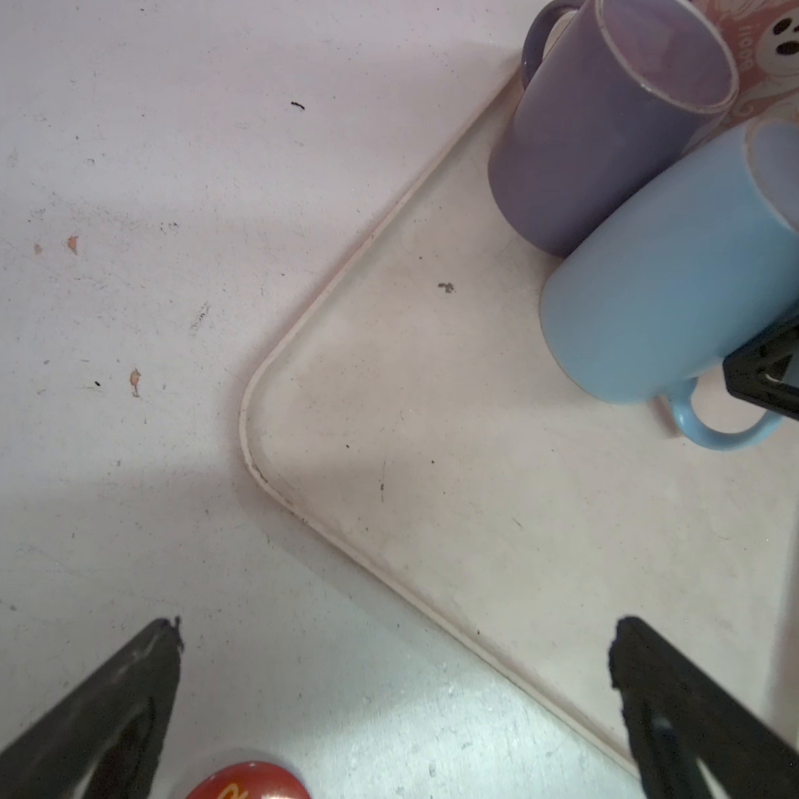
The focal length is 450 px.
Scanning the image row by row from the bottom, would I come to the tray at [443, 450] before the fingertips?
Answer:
no
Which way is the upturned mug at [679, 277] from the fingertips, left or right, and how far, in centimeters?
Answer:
11.0 cm to the right
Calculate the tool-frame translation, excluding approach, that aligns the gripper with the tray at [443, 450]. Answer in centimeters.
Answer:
2.4 cm to the right, 2.3 cm down
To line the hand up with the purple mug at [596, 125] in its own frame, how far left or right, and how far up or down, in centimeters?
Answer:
9.2 cm to the right, 9.7 cm up
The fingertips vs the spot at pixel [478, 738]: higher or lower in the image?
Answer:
higher
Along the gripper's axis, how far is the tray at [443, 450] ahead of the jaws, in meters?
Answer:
0.105 m
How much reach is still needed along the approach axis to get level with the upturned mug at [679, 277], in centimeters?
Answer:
10.8 cm
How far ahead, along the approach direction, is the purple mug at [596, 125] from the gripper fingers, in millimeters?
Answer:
163 mm
